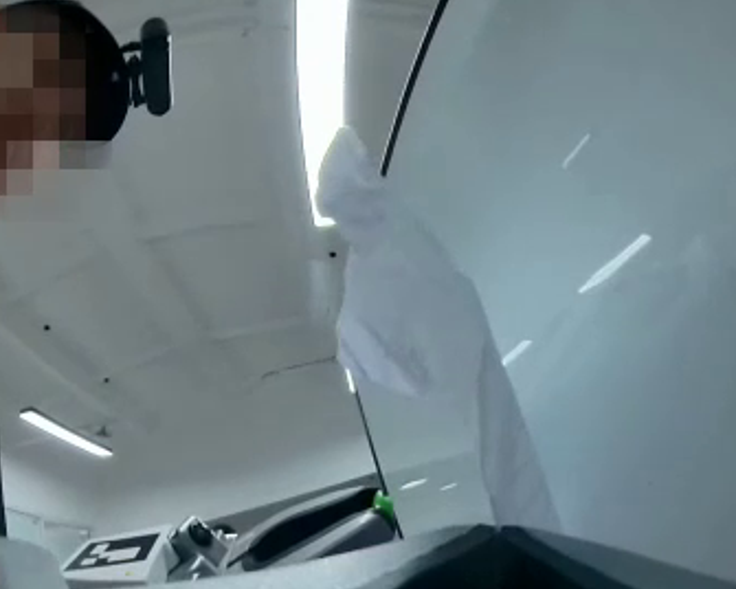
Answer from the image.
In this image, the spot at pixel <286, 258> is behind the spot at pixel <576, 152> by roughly 3.31 meters.
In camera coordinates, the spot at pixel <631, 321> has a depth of 0.14 meters.
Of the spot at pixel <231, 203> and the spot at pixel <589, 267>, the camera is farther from the spot at pixel <231, 203>.
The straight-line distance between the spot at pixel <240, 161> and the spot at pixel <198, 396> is 3.01 meters.
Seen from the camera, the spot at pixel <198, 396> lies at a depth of 4.32 meters.
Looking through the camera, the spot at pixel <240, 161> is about 2.73 meters away.
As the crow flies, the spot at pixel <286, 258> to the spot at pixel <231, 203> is 0.75 meters.
